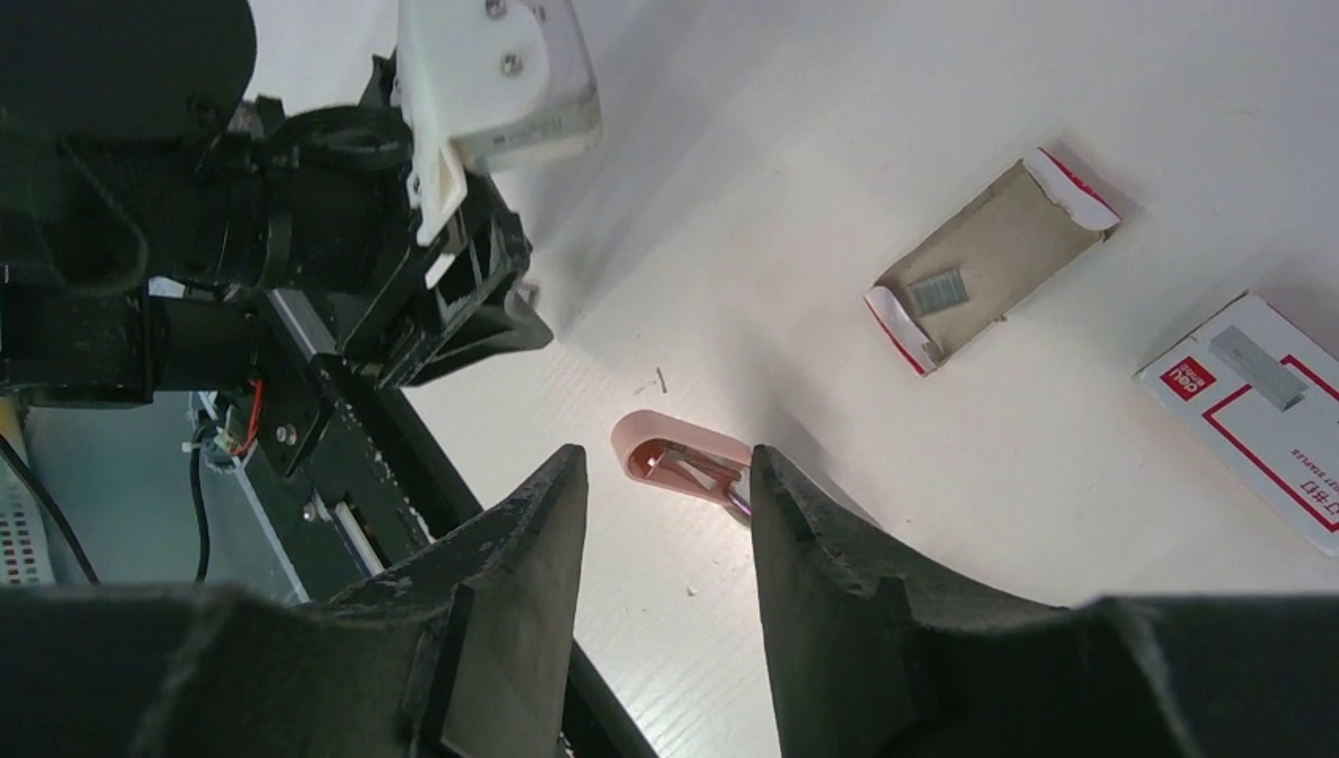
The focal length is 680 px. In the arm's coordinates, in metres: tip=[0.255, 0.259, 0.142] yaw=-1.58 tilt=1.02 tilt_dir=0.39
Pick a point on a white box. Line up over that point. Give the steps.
White box: at (1243, 379)
Going straight down, the gripper lands at: (856, 427)
Offset right in the image ≈ 0.117 m
Offset up in the image ≈ 0.018 m
Image right, in the arm's axes = (cos(yaw), sin(yaw)) = (cos(-1.58), sin(-1.58)) = (-0.009, -1.000)
Image up, in the arm's axes = (-sin(yaw), cos(yaw)) = (1.000, -0.009)
Move = offset right × image right + offset up × image up = 0.117 × (-0.009, -1.000) + 0.018 × (1.000, -0.009) = (0.017, -0.117) m
New position = tip + move = (0.255, 0.259) + (0.017, -0.117) = (0.272, 0.142) m
Length of the move = √(0.017² + (-0.117)²) = 0.118 m
Already lined up (within 0.02 m)? 0.118 ≥ 0.02, so no
